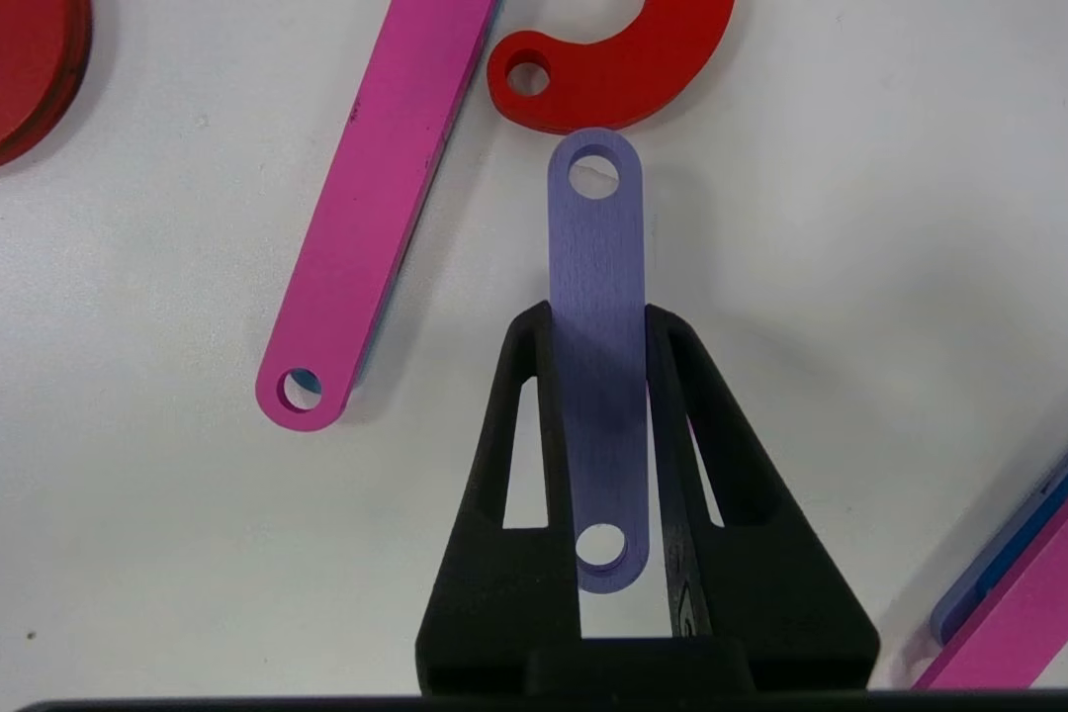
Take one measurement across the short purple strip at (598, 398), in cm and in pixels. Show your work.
Physical span ≈ 8.8 cm
Edge pixels: (594, 128), (601, 593)
Span in the image = sqrt((601 - 594)^2 + (593 - 128)^2) = 465 px
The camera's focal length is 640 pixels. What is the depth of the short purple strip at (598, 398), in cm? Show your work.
Distance from the camera = focal length * physical span / span in the image = 640 * 8.8 / 465 = 12.1 cm
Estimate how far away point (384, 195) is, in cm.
13.6
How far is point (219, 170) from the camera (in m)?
0.14
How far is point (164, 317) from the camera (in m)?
0.15
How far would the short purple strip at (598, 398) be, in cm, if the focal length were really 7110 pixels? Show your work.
Distance from the camera = focal length * physical span / span in the image = 7110 * 8.8 / 465 = 134.6 cm
